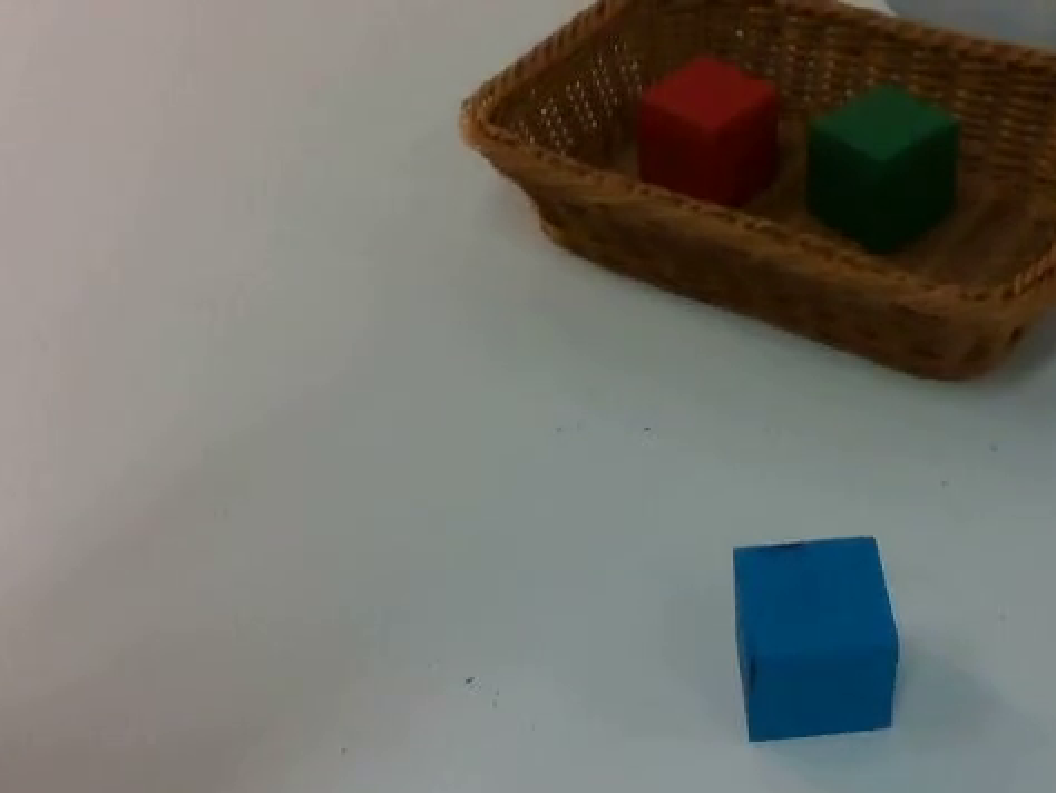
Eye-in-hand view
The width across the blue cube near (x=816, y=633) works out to 0.051 m.
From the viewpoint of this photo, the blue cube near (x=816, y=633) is 0.439 m away.
